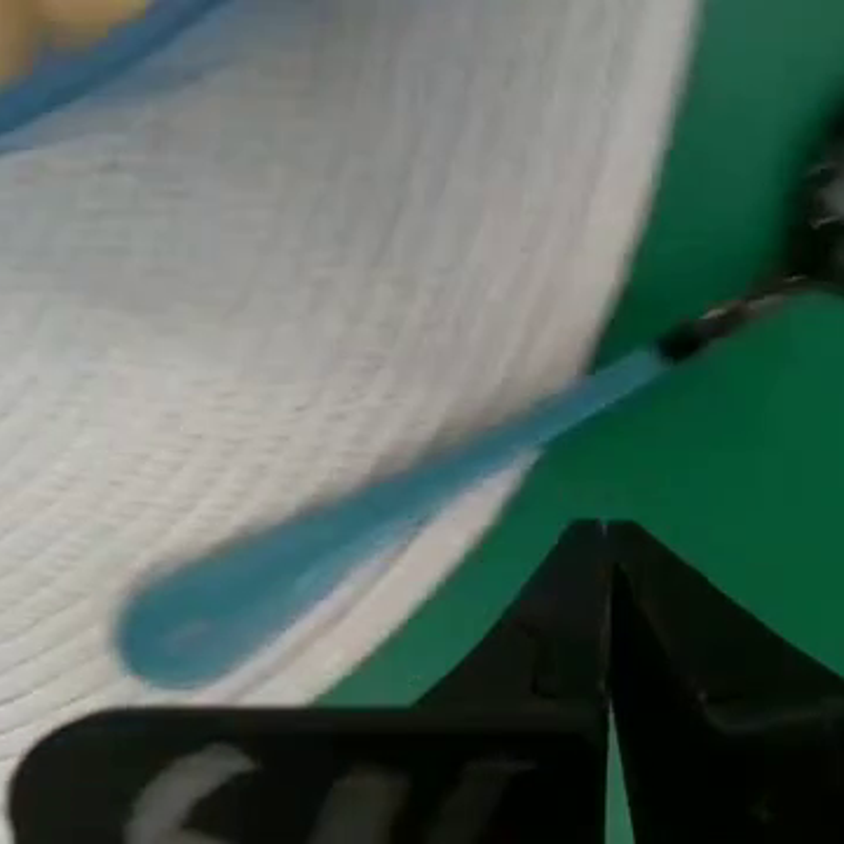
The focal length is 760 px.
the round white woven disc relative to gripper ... left: 77 mm / up: 26 mm / forward: 31 mm
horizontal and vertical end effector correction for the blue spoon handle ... left: 69 mm / down: 28 mm
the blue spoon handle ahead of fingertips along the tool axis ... 28 mm
